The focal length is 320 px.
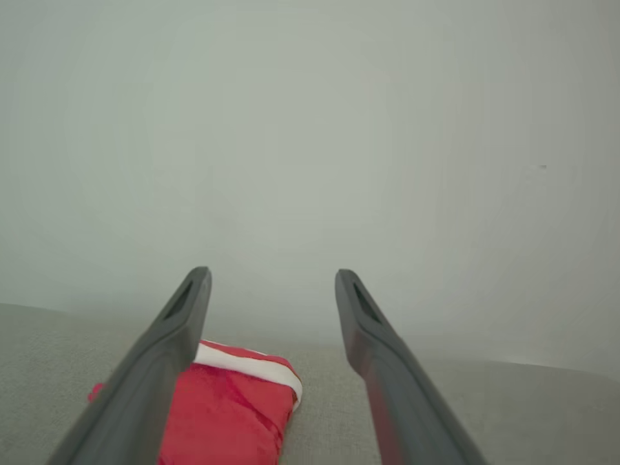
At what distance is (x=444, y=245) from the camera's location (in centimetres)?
56.9

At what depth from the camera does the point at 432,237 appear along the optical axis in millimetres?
569

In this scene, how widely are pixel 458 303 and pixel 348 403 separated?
37.7 centimetres

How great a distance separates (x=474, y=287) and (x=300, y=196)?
1.136 ft

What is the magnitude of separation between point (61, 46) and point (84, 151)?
0.660ft

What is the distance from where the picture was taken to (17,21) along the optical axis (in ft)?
1.933

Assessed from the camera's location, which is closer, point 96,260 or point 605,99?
point 605,99

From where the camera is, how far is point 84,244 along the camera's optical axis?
698mm

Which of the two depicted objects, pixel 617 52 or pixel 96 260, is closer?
pixel 617 52

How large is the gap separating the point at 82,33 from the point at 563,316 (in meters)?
1.014

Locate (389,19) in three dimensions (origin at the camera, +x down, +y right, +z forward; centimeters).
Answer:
(-31.7, 11.7, 50.5)

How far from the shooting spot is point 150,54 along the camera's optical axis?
57.4 centimetres

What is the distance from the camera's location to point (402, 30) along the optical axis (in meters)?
0.506

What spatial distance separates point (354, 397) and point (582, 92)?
0.527 meters

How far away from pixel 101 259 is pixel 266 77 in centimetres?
54.6

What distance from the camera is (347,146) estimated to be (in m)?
0.557

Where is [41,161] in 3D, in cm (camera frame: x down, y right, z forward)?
(-16.3, -60.8, 66.5)

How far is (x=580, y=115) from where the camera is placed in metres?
0.492

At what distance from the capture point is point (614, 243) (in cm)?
52.3

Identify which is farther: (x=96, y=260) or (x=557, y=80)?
(x=96, y=260)

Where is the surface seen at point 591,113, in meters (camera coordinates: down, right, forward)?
(-0.169, 0.400, 0.489)
